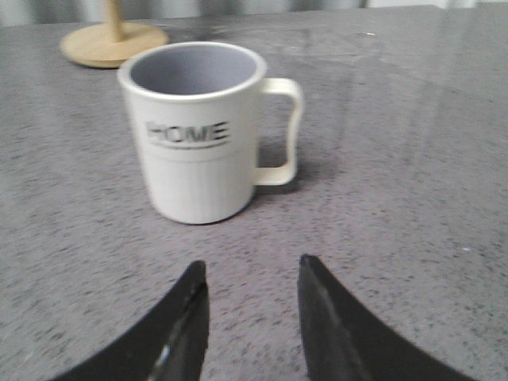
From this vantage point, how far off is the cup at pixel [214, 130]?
The cup at pixel [214, 130] sits about 21.6 cm away.
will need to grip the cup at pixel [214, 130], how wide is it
10.5 cm wide.
